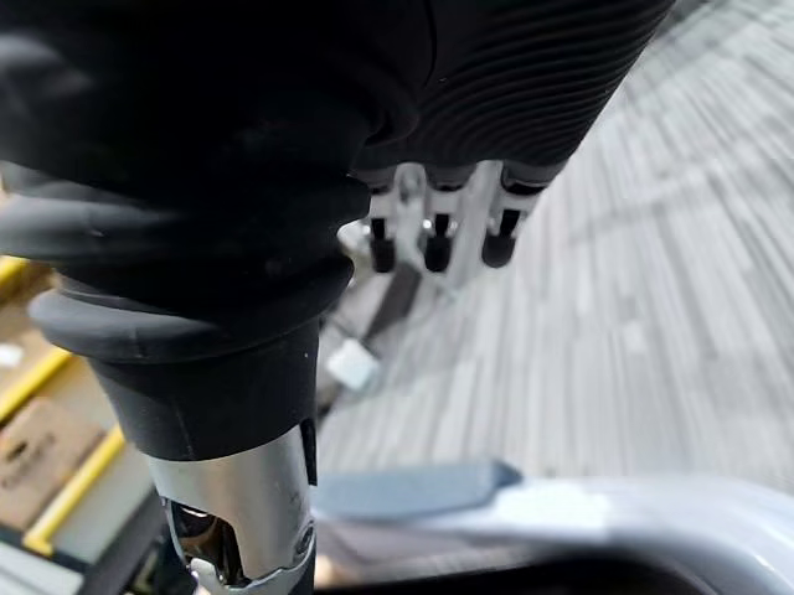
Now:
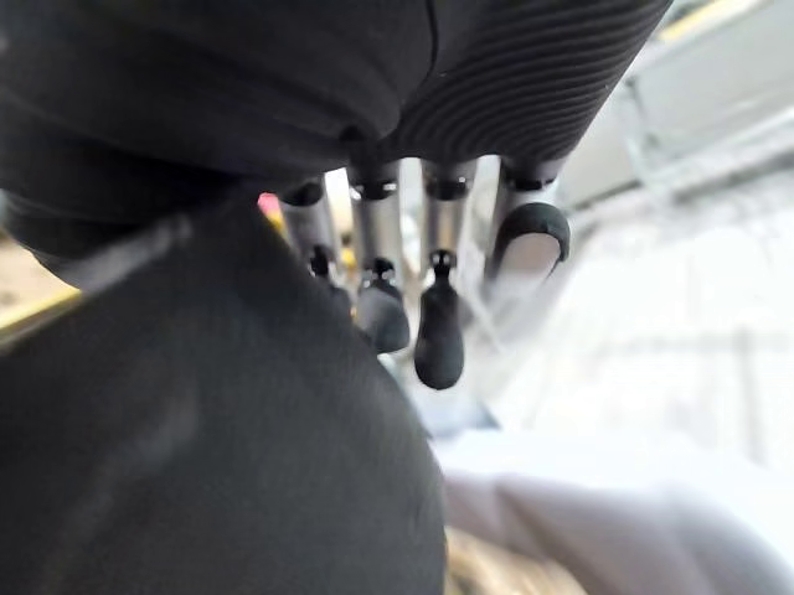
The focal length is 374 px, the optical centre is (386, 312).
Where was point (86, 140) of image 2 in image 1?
on the gripper
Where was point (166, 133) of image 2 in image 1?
on the gripper
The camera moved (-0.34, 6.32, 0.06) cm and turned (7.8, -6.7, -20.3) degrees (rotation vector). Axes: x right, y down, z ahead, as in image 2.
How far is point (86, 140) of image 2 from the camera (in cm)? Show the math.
Same point in image 1: it moves with the camera, so can't triangulate
Depth by eye ~ 4.8 cm
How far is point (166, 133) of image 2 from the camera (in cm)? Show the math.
Same point in image 1: it moves with the camera, so can't triangulate
Depth by eye ~ 4.9 cm
